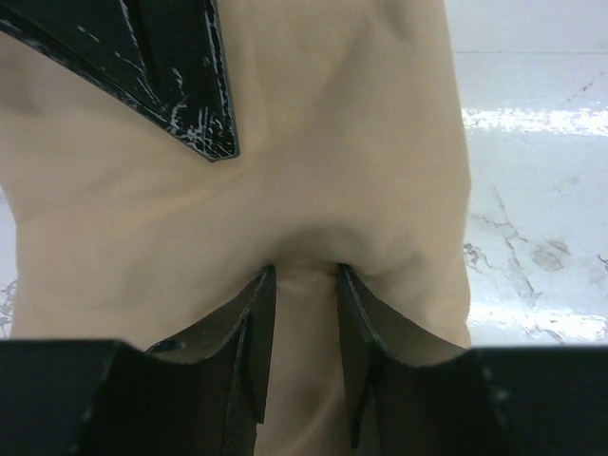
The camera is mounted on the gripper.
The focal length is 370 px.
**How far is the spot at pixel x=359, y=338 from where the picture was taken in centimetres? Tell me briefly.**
About 8.8 centimeters.

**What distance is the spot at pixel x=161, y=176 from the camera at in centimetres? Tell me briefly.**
Close to 15.8 centimeters.

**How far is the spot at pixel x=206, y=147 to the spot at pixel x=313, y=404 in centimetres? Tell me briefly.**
roughly 11.5 centimeters

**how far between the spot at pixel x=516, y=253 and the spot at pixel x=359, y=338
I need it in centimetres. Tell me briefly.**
Roughly 9.7 centimeters.

